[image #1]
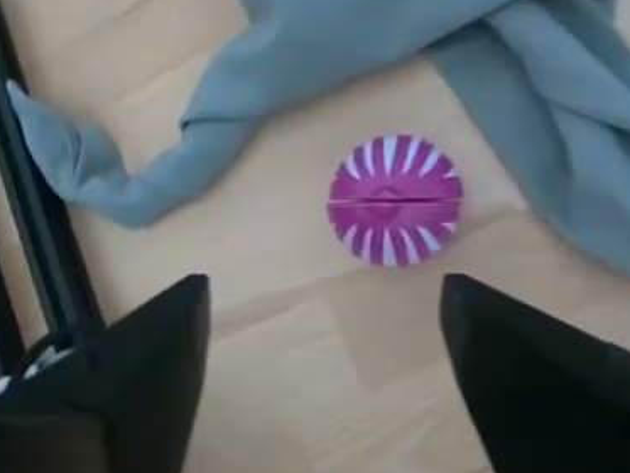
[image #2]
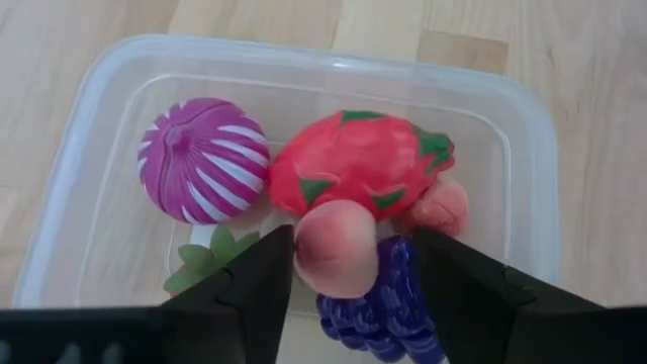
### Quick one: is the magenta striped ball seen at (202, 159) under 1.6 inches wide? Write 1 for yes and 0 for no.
0

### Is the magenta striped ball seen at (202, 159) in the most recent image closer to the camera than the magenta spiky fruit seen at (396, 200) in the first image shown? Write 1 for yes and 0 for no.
1

